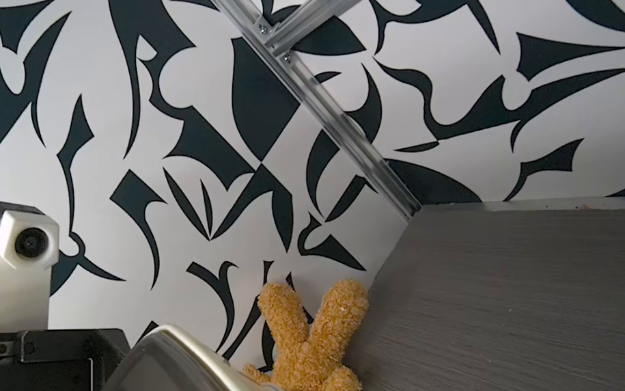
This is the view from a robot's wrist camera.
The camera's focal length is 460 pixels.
Compare the depth of the surface at (157, 230) and the surface at (589, 277); which is closer to the camera?
surface at (589, 277)
From where the camera is, is the surface at (195, 96) the more distant one compared to the surface at (83, 271)? Reply YES or NO.
YES.
Give me the range from the camera to the surface at (154, 150). In centimeters, please. Leave out the unit.
73.1
How far into the scene is the surface at (153, 145), counting from the camera? In centimeters, please. Leave out the unit.
73.0
Find the distance between the surface at (132, 291) and the camera. In centimeters, please. Leave out the unit.
70.0
Estimate how far the surface at (132, 291) lies from the surface at (154, 150) in the physical scene. In centimeters, please. Leave out the unit.
21.8
